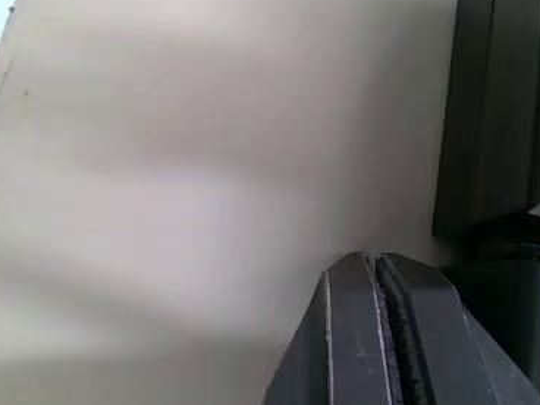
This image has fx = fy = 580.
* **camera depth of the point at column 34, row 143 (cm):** 10
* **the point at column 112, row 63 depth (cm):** 10
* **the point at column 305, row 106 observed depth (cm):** 11
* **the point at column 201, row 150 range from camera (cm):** 10
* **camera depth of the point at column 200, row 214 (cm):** 10
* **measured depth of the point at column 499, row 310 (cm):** 8
